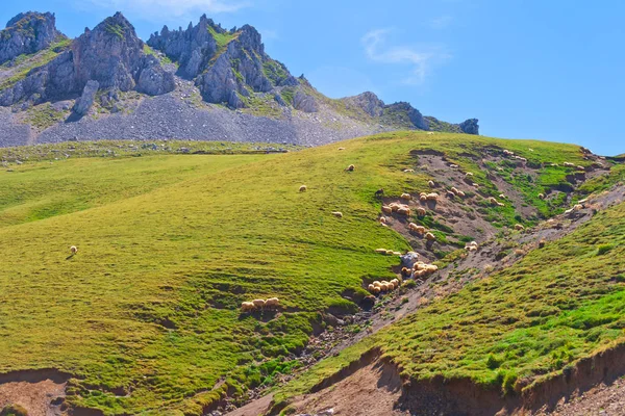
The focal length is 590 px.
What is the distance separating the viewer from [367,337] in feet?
131

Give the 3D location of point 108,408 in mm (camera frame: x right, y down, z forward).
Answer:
(-12101, 11915, 34781)

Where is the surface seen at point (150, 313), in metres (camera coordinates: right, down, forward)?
(-12.43, 8.11, 44.91)

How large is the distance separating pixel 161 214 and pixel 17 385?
128ft

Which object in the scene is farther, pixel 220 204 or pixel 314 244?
pixel 220 204

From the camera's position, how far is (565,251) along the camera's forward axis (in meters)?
40.7

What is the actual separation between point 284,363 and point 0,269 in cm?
3312

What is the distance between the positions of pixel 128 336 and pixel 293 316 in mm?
12515

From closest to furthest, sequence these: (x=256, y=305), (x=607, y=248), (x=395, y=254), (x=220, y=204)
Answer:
(x=607, y=248) → (x=256, y=305) → (x=395, y=254) → (x=220, y=204)

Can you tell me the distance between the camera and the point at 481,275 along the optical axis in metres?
45.5

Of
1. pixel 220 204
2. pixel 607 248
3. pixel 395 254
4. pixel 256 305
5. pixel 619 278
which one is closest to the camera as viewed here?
pixel 619 278

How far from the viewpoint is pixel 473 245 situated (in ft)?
198

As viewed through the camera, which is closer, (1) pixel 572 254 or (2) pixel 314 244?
(1) pixel 572 254

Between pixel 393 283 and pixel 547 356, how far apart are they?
99.7 ft

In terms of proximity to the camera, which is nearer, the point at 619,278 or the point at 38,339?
the point at 619,278

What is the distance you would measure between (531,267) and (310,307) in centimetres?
1755

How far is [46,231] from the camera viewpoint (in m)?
71.3

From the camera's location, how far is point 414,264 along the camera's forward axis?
2233 inches

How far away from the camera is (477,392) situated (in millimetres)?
22562

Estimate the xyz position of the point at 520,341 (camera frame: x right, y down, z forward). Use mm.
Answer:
(8998, 5796, 25344)

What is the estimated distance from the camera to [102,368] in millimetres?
37906

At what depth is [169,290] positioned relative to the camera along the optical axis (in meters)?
48.7

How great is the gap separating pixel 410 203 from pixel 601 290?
4521 centimetres
